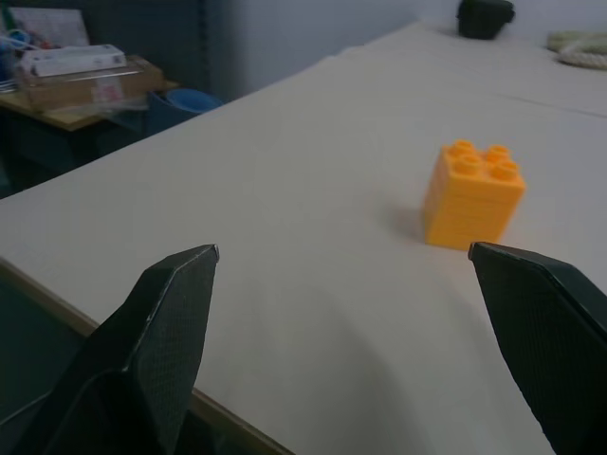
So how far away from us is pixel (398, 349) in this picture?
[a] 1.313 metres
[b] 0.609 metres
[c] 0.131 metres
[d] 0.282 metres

c

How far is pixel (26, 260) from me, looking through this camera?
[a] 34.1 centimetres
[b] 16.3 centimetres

b

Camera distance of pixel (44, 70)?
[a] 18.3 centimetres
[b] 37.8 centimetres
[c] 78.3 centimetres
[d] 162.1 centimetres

c

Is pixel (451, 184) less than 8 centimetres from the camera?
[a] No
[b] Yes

a

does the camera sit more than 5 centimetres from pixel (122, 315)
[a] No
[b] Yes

b

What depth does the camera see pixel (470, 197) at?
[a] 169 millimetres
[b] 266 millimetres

a

